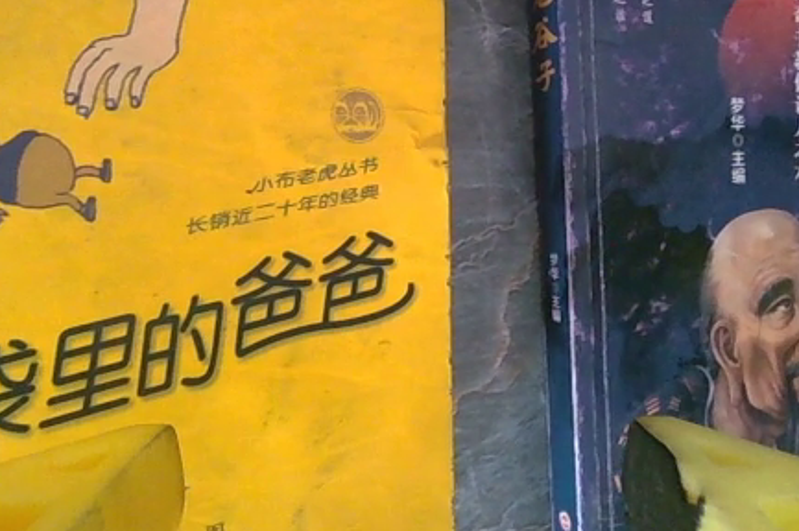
Prompt: Along the horizontal axis of the image, is the dark blue book at (763, 23) left or right of the yellow book at (128, 35)?
Response: Right.

Prompt: i need to know: does the yellow book at (128, 35) go farther from the camera or closer to the camera when it's moved to the dark blue book at (763, 23)?
Response: Farther.

